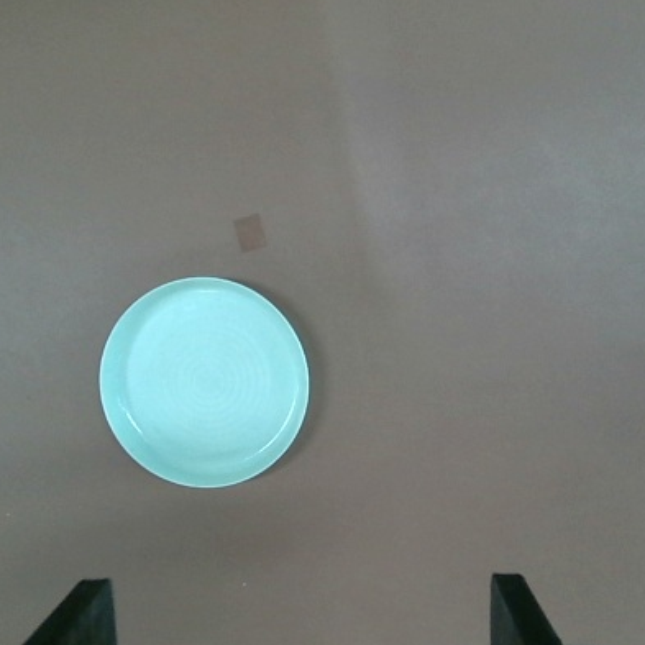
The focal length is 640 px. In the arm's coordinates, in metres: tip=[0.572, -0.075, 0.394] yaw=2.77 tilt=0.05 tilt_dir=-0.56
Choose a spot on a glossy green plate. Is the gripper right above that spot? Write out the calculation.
Glossy green plate: at (204, 366)
Where the gripper would land: (358, 383)
Offset right in the picture ≈ -0.137 m
Offset up in the picture ≈ 0.018 m
Picture right, in the arm's axes = (cos(yaw), sin(yaw)) = (cos(2.77), sin(2.77)) = (-0.932, 0.363)
Picture up, in the arm's axes = (-sin(yaw), cos(yaw)) = (-0.363, -0.932)
Move = offset right × picture right + offset up × picture up = -0.137 × (-0.932, 0.363) + 0.018 × (-0.363, -0.932) = (0.121, -0.067) m
Target = tip + move = (0.572, -0.075) + (0.121, -0.067) = (0.693, -0.142) m
Length of the move = √(0.121² + (-0.067)²) = 0.138 m
Lined up (within 0.02 m)? 0.138 ≥ 0.02, so no
